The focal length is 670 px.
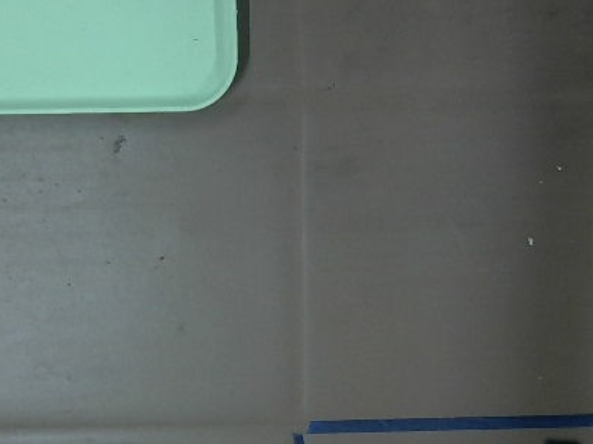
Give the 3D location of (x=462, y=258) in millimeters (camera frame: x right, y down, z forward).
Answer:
(113, 25, 458)

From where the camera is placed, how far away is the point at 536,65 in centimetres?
43.3

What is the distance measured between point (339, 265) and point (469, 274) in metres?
0.089

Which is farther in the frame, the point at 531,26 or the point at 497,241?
the point at 497,241

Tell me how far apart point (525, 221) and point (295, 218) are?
155 millimetres

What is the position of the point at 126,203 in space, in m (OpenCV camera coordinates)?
(-0.113, -0.012, 0.442)

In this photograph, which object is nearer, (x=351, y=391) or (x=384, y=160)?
(x=384, y=160)

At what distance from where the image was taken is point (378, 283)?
1.509 ft

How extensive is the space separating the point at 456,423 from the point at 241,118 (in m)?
0.264

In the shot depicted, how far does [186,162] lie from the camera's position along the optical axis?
438mm

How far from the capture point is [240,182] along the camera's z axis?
0.442 meters

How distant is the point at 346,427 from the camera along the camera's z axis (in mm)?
481

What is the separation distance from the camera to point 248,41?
0.424 m

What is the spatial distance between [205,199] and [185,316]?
83mm

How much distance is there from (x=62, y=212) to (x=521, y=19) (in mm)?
322

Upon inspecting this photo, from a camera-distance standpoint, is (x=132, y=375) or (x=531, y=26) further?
(x=132, y=375)

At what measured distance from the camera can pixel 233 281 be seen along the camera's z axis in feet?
1.496

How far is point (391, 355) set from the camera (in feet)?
1.544

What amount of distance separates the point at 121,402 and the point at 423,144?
27.5 centimetres

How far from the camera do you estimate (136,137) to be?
1.424 feet

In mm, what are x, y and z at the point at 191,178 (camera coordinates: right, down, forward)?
(-69, -29, 440)
